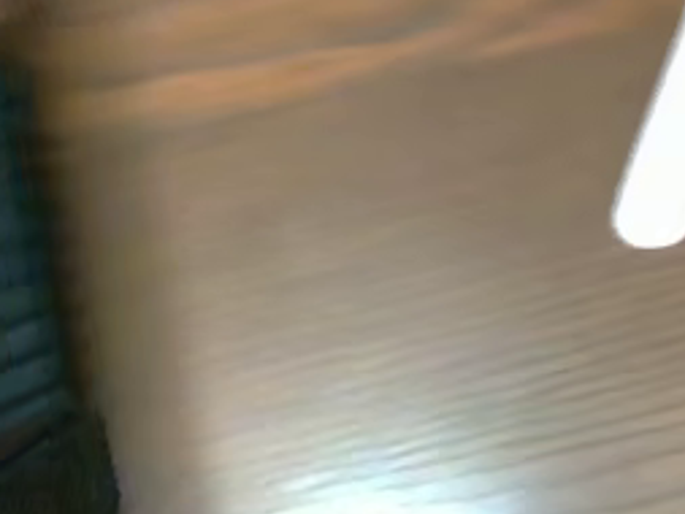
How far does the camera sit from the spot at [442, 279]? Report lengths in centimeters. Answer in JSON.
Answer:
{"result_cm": 30.9}
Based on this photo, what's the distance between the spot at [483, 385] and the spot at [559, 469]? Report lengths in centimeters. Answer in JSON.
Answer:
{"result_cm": 3.9}
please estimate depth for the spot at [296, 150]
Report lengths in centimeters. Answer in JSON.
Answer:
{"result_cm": 31.8}
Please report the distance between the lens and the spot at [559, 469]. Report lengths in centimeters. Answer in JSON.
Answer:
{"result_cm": 30.4}
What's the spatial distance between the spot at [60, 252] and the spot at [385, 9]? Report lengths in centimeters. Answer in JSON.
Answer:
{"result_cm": 14.6}
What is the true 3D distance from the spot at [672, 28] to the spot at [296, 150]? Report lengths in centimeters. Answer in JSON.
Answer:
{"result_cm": 13.9}
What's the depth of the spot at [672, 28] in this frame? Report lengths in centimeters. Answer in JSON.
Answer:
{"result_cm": 28.2}
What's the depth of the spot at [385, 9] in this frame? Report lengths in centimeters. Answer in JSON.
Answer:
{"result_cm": 30.6}
